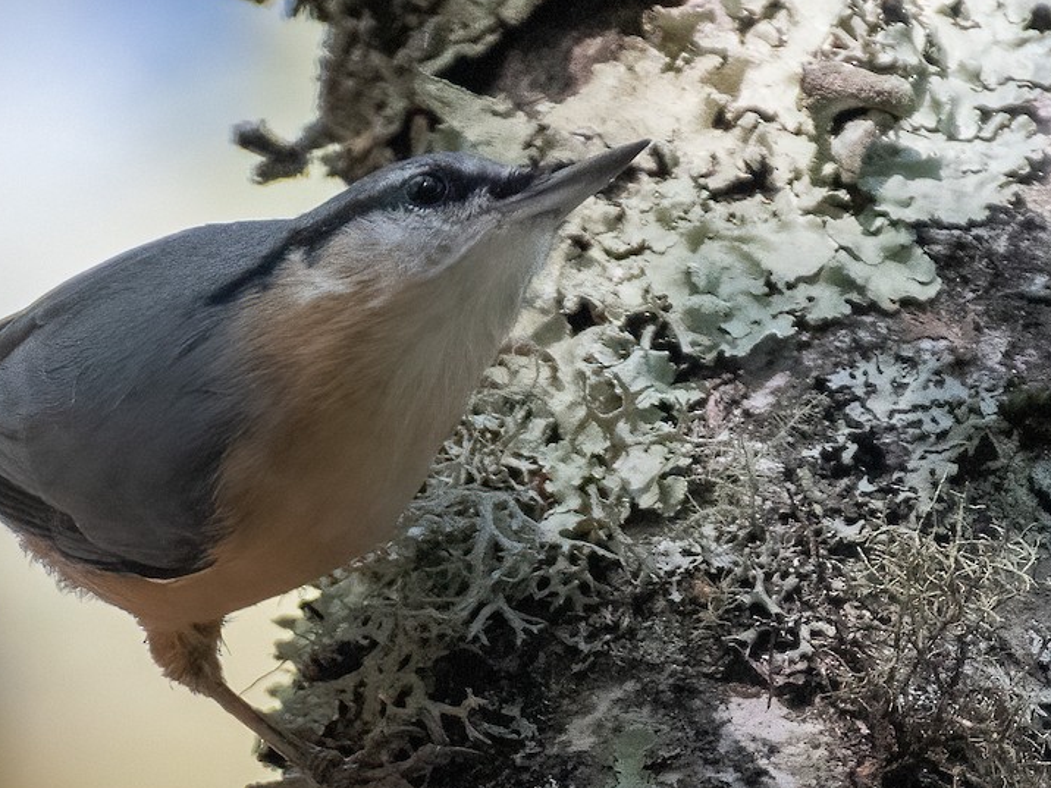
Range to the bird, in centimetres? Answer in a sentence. Relative to the camera, the bird sits at a depth of 21.8 centimeters.
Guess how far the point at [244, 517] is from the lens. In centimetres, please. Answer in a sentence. The z-distance from the camera to the point at [244, 517] is 21.5 centimeters.
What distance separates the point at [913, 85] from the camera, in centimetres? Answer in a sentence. From the viewpoint of this photo, the point at [913, 85] is 24.4 centimeters away.
